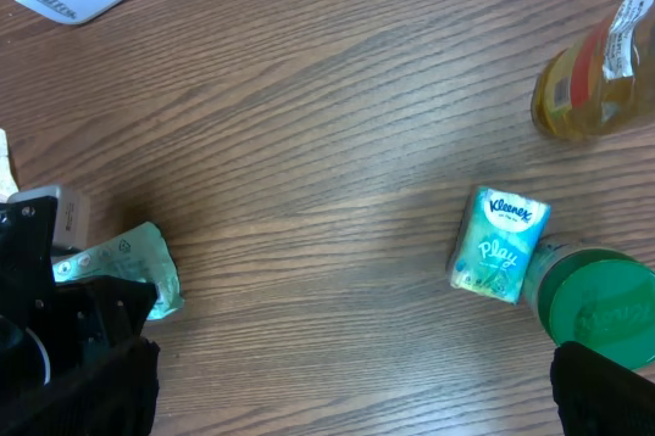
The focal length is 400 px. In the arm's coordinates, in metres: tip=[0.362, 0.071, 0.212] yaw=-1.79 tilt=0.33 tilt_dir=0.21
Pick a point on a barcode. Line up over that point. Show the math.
Barcode: at (564, 84)
Where the gripper would land: (404, 225)
Gap right in the picture ≈ 0.090 m
Gap up in the picture ≈ 0.092 m
Picture right, in the arm's axes = (cos(yaw), sin(yaw)) = (cos(-1.79), sin(-1.79)) = (-0.217, -0.976)
Picture up, in the arm's axes = (-sin(yaw), cos(yaw)) = (0.976, -0.217)
Move = gap right × picture right + gap up × picture up = 0.090 × (-0.217, -0.976) + 0.092 × (0.976, -0.217) = (0.070, -0.108) m
New position = tip + move = (0.362, 0.071) + (0.070, -0.108) = (0.432, -0.037) m
Distance to move = √(0.070² + (-0.108)²) = 0.129 m
Lined up already (within 0.02 m)? 0.129 ≥ 0.02, so no
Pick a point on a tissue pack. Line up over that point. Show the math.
Tissue pack: at (504, 221)
Where the gripper would land: (404, 225)
Gap right in the picture ≈ 0.069 m
Gap up in the picture ≈ 0.009 m
Picture right, in the arm's axes = (cos(yaw), sin(yaw)) = (cos(-1.79), sin(-1.79)) = (-0.217, -0.976)
Picture up, in the arm's axes = (-sin(yaw), cos(yaw)) = (0.976, -0.217)
Move = gap right × picture right + gap up × picture up = 0.069 × (-0.217, -0.976) + 0.009 × (0.976, -0.217) = (-0.006, -0.069) m
New position = tip + move = (0.362, 0.071) + (-0.006, -0.069) = (0.356, 0.002) m
Distance to move = √((-0.006)² + (-0.069)²) = 0.069 m
Lined up already (within 0.02 m)? 0.069 ≥ 0.02, so no
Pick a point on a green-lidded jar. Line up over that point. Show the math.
Green-lidded jar: at (601, 301)
Where the gripper would land: (404, 225)
Gap right in the picture ≈ 0.112 m
Gap up in the picture ≈ -0.026 m
Picture right, in the arm's axes = (cos(yaw), sin(yaw)) = (cos(-1.79), sin(-1.79)) = (-0.217, -0.976)
Picture up, in the arm's axes = (-sin(yaw), cos(yaw)) = (0.976, -0.217)
Move = gap right × picture right + gap up × picture up = 0.112 × (-0.217, -0.976) + (-0.026) × (0.976, -0.217) = (-0.050, -0.104) m
New position = tip + move = (0.362, 0.071) + (-0.050, -0.104) = (0.312, -0.033) m
Distance to move = √((-0.050)² + (-0.104)²) = 0.115 m
Lined up already (within 0.02 m)? 0.115 ≥ 0.02, so no
